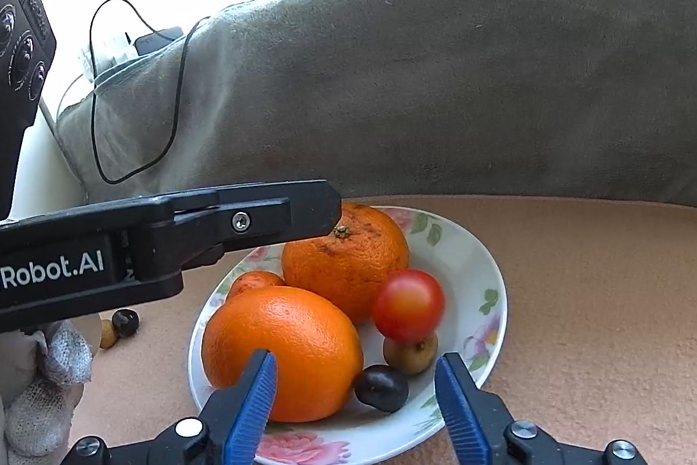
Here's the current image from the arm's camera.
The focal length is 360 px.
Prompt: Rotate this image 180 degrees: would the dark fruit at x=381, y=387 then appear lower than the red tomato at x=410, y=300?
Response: no

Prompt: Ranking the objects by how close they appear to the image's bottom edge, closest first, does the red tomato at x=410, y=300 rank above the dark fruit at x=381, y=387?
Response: no

